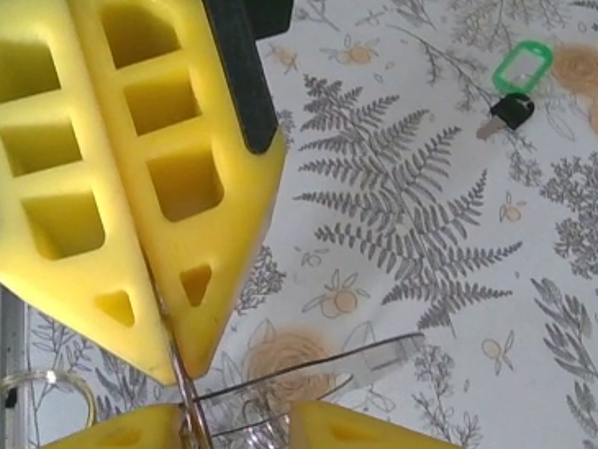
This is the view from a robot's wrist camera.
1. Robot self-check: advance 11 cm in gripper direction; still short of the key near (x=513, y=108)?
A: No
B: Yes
B
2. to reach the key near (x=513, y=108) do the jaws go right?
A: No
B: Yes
B
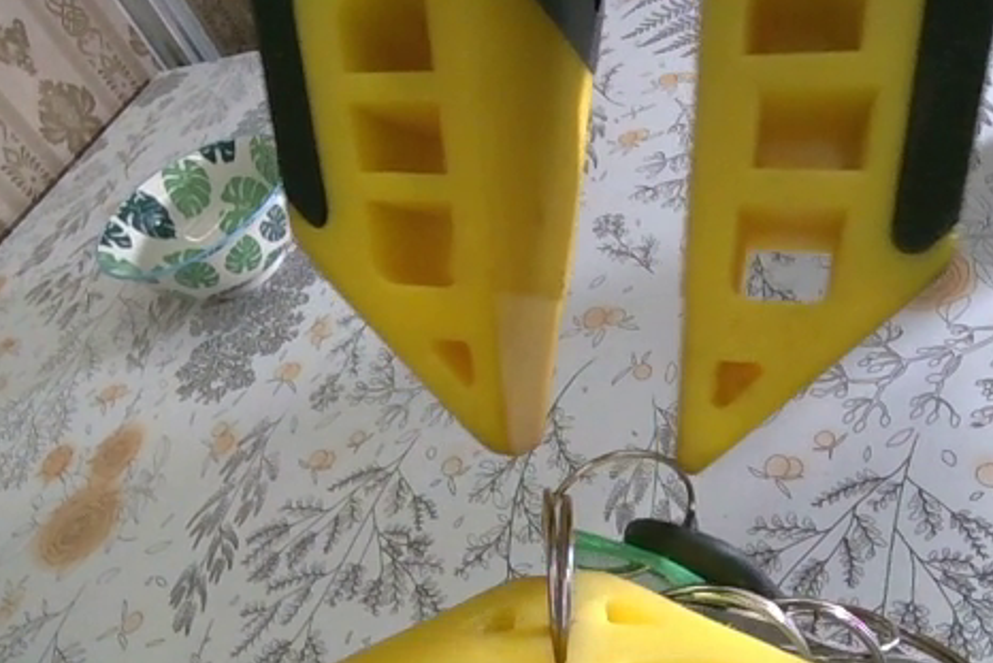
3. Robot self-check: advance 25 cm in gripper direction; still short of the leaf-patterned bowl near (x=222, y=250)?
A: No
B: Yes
B
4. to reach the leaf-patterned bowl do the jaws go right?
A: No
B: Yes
A
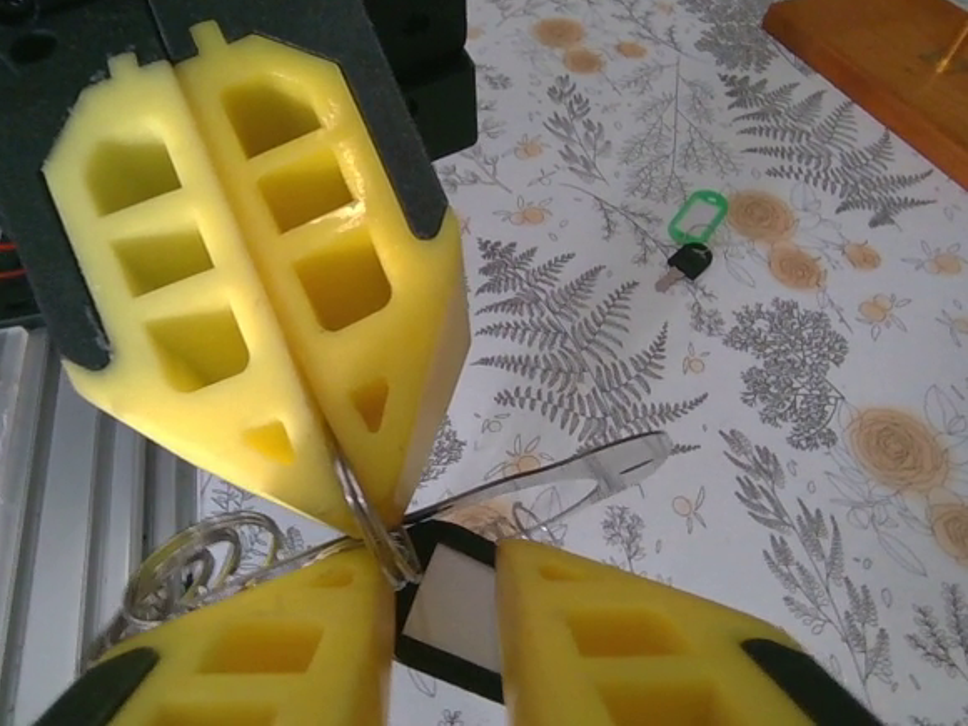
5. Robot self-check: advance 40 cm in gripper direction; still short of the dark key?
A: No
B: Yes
A
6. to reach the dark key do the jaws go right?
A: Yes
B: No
A
